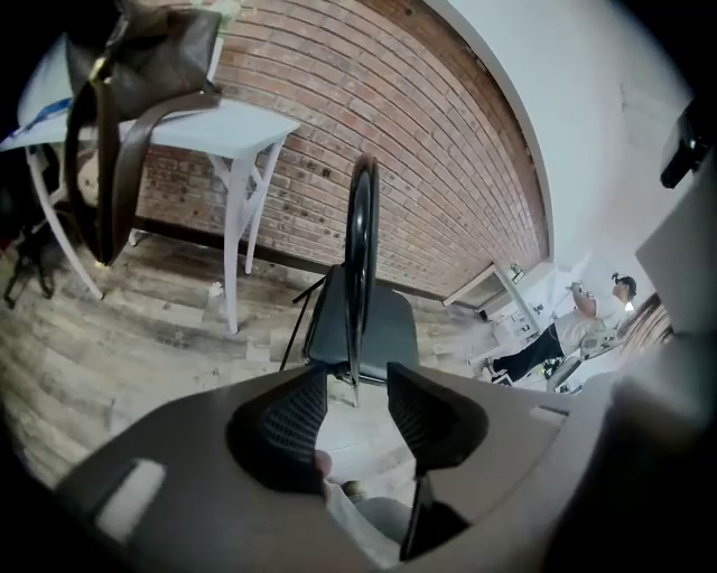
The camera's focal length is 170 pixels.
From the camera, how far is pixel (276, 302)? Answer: 81.6 cm
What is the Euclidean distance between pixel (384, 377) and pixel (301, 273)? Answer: 79.4 cm
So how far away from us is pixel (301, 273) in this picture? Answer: 102.7 cm
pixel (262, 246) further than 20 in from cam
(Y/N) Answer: Y
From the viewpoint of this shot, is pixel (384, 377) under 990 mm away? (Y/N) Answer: Y
